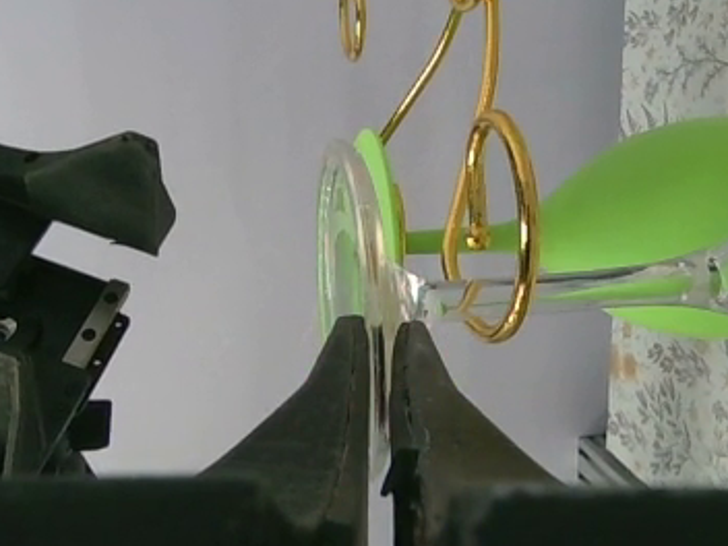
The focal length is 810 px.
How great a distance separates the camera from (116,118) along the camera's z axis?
796 millimetres

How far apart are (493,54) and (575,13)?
0.69 m

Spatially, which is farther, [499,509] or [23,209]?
[23,209]

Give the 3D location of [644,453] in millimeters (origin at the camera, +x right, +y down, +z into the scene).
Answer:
(277, 179, 801)

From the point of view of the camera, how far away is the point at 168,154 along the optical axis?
0.81m

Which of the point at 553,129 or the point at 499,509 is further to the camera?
the point at 553,129

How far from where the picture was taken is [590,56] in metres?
0.85

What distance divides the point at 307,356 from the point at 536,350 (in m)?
0.26

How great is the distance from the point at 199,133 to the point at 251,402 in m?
0.29

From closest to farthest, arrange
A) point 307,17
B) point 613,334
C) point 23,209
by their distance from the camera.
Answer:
point 23,209, point 307,17, point 613,334

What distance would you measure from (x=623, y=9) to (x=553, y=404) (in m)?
0.45

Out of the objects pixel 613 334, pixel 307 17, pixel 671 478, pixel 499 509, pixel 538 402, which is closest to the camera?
pixel 499 509

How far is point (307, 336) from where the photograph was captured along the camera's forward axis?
2.873 feet

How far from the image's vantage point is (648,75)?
74.9 cm

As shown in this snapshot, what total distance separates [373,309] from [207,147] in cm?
70.7

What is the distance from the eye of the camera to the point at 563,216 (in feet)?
0.88

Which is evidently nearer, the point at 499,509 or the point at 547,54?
the point at 499,509

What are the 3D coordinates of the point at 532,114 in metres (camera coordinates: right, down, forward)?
(0.182, -0.171, 0.860)

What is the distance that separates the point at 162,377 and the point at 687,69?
595 mm

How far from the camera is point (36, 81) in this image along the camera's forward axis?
2.548ft

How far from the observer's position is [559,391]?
939 millimetres

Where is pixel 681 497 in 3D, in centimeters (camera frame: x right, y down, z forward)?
(1.3, 0.9, 3.4)

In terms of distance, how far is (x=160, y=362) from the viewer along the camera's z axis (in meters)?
0.86
